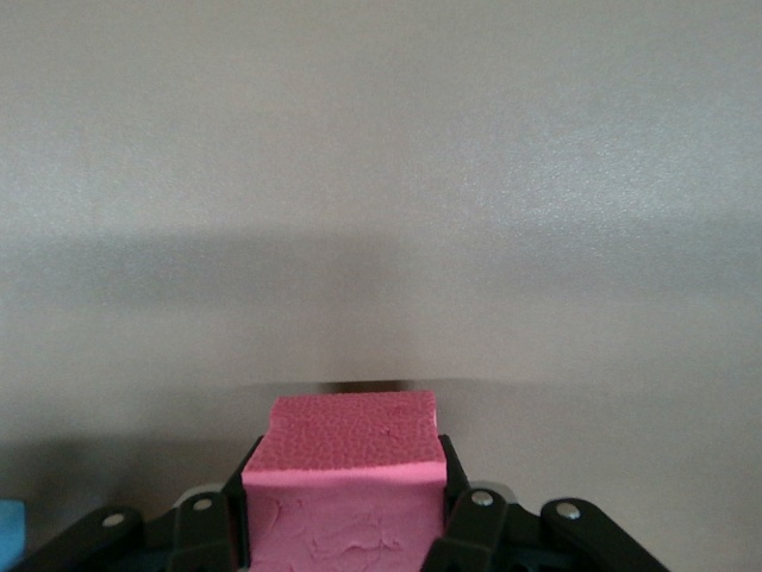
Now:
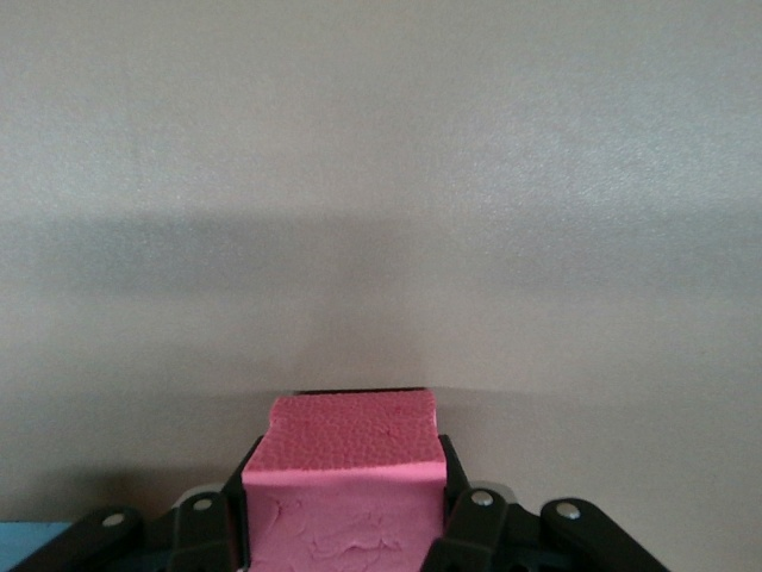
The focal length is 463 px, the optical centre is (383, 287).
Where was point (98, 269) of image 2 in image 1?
[61, 329]
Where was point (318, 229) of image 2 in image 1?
[259, 291]
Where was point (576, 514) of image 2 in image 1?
on the gripper
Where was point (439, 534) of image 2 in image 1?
on the gripper
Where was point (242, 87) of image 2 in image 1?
[188, 168]
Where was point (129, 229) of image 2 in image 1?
[89, 293]
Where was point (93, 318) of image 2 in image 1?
[57, 374]
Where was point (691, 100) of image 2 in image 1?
[582, 175]
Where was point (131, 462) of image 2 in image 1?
[93, 505]
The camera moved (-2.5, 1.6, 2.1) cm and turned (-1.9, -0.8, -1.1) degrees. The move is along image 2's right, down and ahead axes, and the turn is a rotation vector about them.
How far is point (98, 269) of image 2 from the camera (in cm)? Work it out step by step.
Same point in image 1: (61, 329)
Lens distortion: small
With the camera's turn undone = (61, 329) rotated by (1.9, 0.8, 1.1) degrees = (71, 307)
Parallax in y = 307 - 269 = 38 px
Pixels from centre = 307 - 287 = 20 px
Depth = (focal length * move down - pixels from centre * move ahead) / parallax = (463 * 1.6 - 20 * 2.1) / 38 = (740.8 - 42) / 38 = 698.8 / 38 = 18.4 cm
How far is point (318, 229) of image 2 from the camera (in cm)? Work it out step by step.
Same point in image 1: (259, 291)
Lens distortion: small
With the camera's turn undone = (259, 291) rotated by (1.9, 0.8, 1.1) degrees = (266, 273)
Parallax in x = 266 - 318 = -52 px
Pixels from centre = 266 - 383 = -117 px
Depth = (focal length * move right - pixels from centre * move ahead) / parallax = (463 * (-2.5) - (-117) * 2.1) / (-52) = (-1157.5 - (-245.7)) / (-52) = -911.8 / (-52) = 17.5 cm
